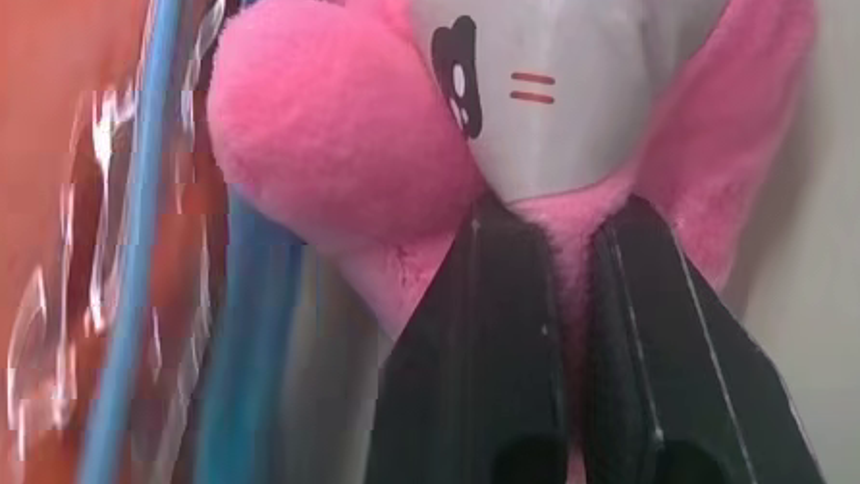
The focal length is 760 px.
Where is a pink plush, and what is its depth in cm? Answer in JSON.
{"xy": [567, 26], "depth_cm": 8.7}
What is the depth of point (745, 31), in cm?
9.8
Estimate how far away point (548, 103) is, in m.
0.084
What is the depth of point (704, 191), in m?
0.103
